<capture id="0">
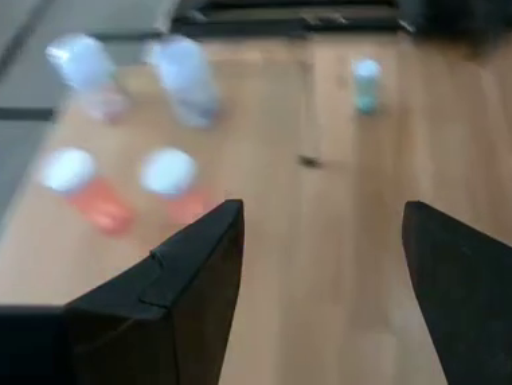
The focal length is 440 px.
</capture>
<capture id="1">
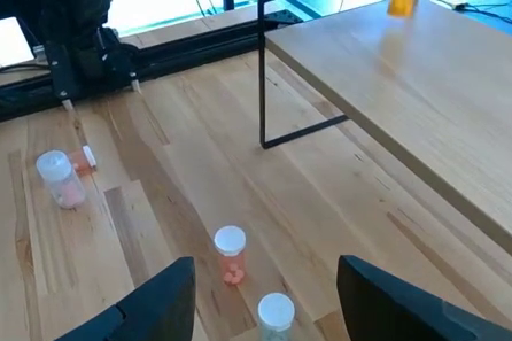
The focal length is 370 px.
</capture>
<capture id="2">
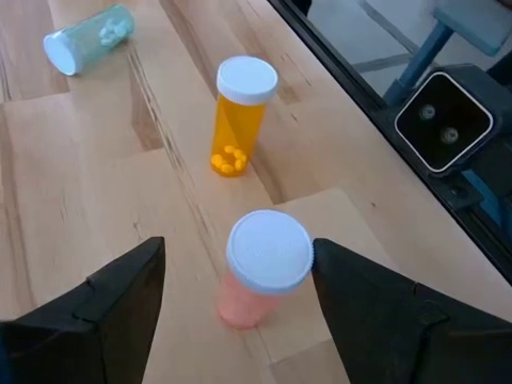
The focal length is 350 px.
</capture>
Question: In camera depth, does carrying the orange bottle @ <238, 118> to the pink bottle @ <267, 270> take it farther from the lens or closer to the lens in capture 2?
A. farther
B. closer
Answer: B

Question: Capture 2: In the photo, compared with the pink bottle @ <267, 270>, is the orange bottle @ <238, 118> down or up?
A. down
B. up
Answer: B

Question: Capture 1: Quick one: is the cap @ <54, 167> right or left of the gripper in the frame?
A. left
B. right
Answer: A

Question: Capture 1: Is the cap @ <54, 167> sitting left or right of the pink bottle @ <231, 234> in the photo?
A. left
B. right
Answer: A

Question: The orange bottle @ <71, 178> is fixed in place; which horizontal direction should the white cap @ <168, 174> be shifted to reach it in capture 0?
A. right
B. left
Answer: B

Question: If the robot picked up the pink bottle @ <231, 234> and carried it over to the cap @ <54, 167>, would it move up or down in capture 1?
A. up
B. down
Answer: A

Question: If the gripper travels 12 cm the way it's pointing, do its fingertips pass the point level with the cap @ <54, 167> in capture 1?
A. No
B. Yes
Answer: A

